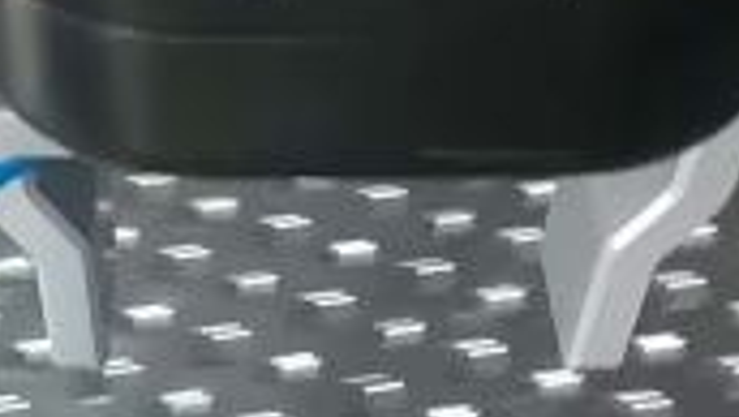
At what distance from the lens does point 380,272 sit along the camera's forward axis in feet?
0.78

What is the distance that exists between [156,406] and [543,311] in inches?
2.80

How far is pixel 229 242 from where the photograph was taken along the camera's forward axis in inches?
9.47

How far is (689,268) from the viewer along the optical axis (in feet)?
0.81

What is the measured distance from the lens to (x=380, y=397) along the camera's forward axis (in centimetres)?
22.0

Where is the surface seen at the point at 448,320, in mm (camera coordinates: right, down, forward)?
(14, 20, 233)

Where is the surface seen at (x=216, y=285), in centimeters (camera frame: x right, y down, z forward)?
(-2.7, 1.4, 23.3)

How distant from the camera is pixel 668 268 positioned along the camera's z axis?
245 mm

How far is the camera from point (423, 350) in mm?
228

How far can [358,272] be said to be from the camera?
0.24 metres

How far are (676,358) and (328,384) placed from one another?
61 millimetres

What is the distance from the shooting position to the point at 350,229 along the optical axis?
245mm

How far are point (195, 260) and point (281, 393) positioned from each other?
0.03m

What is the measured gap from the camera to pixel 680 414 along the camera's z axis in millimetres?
224

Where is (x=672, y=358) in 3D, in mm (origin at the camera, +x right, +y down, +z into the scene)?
(52, 26, 232)
